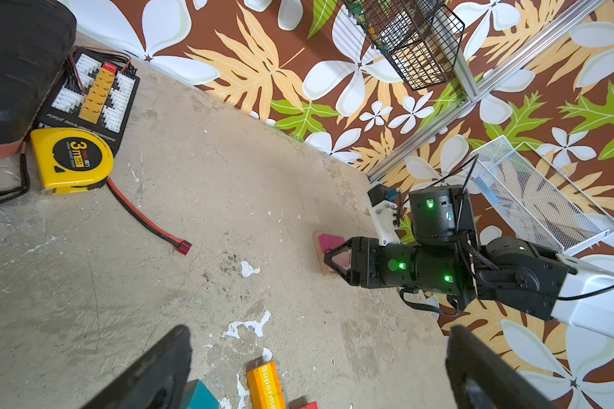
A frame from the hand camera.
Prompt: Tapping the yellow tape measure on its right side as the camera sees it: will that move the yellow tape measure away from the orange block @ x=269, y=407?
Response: Yes.

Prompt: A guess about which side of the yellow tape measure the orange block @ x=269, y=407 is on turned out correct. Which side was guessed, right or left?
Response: Right.

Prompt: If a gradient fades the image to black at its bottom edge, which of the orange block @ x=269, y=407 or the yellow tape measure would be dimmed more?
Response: The orange block.

